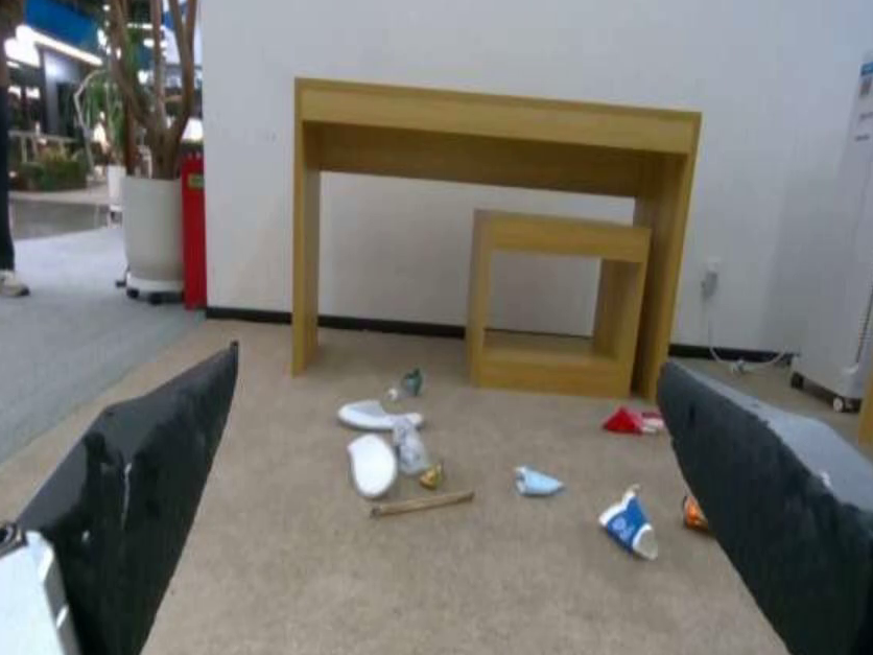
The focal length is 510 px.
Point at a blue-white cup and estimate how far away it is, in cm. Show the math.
Location: (629, 523)
Opposite edges: (608, 533), (649, 520)
Span in pixels = sqrt((649 - 608)**2 + (533 - 520)**2) = 43 px
Actual span ~ 8.5 cm
Depth = focal length * actual span / span in pixels = 510 * 8.5 / 43 = 100.8 cm
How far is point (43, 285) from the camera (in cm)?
273.9
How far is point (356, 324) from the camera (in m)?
2.386
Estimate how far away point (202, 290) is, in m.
2.477
